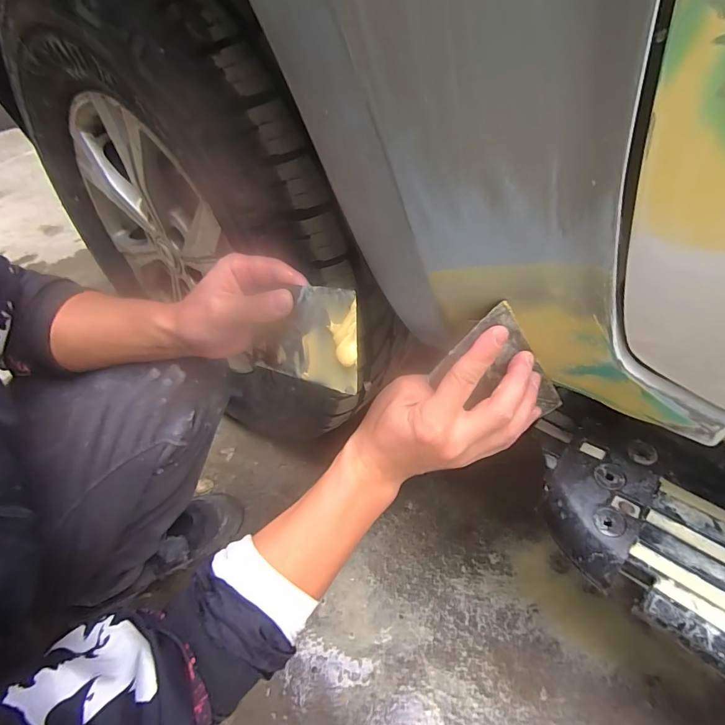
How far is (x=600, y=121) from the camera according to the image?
0.175m

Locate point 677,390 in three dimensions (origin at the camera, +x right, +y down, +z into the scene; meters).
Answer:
(0.190, 0.017, 0.248)

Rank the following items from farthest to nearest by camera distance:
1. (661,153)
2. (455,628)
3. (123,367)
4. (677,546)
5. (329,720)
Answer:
(455,628), (329,720), (123,367), (677,546), (661,153)

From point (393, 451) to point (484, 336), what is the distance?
0.333 feet

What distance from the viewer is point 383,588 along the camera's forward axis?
0.581 m

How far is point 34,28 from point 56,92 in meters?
0.095

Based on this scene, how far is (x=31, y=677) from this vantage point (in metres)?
0.216

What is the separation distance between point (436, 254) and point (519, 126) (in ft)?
0.260

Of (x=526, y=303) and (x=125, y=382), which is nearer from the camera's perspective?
(x=526, y=303)

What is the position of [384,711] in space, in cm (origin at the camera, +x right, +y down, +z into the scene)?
(2.6, 40.8, 48.1)

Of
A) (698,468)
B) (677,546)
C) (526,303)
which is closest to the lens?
(526,303)

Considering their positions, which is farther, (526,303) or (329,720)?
(329,720)

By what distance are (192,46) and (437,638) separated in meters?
0.685

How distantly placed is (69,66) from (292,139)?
12.57 inches

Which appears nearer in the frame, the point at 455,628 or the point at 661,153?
the point at 661,153

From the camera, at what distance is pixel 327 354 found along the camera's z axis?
11.62 inches

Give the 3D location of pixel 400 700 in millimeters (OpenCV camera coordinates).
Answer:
(45, 400, 487)

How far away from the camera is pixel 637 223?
189mm

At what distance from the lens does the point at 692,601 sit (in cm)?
26.2

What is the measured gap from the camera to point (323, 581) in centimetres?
30.9

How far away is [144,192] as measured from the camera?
0.566m

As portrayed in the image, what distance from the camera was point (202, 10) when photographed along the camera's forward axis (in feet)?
1.087

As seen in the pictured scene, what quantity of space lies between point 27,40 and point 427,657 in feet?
2.896
